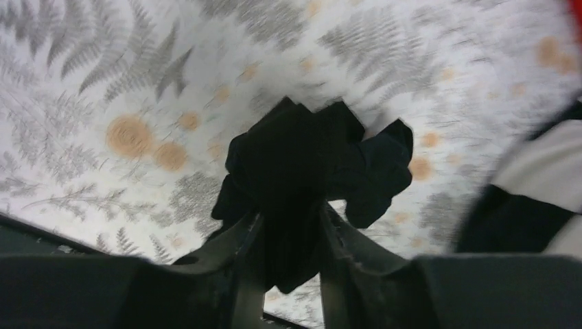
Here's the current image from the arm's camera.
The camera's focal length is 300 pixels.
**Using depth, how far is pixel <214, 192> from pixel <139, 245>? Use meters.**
approximately 0.092 m

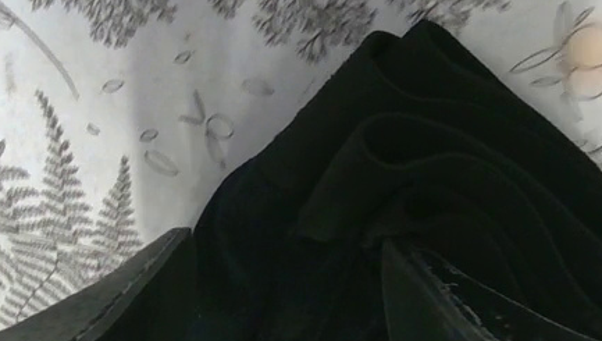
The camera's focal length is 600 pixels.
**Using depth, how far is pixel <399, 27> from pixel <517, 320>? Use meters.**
approximately 0.070 m

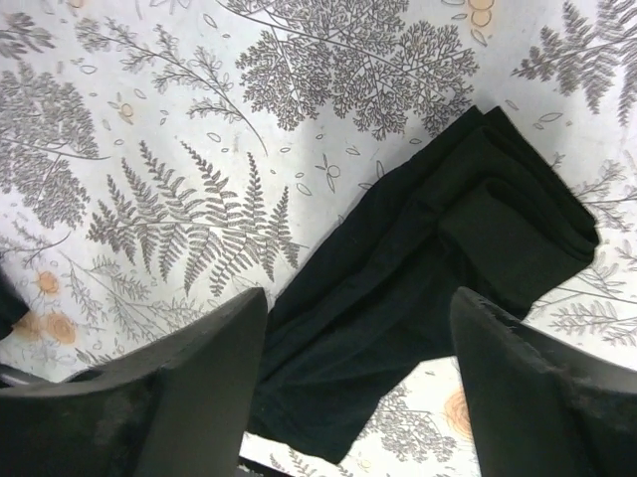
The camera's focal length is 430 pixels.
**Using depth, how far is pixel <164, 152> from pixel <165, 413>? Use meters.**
approximately 0.220 m

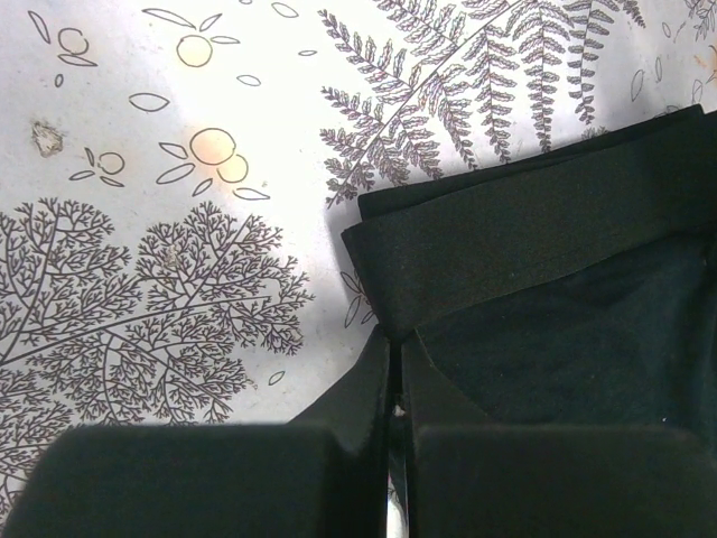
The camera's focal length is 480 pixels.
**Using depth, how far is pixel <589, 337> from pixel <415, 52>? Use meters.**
approximately 0.116 m

